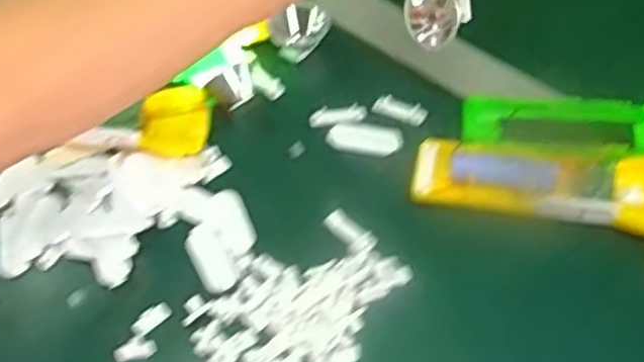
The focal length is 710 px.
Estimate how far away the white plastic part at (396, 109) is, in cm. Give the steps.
Endpoints: (375, 101), (426, 119)
True size ≈ 3.9 cm
Size in the image = √((426 − 375)² + (119 − 101)²) = 54 px
Distance = focal length × true size / size in the image = 710 × 3.9 / 54 = 51.3 cm
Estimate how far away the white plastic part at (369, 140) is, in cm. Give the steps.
Endpoints: (326, 133), (403, 144)
True size ≈ 5.4 cm
Size in the image = √((403 − 326)² + (144 − 133)²) = 78 px
Distance = focal length × true size / size in the image = 710 × 5.4 / 78 = 49.2 cm
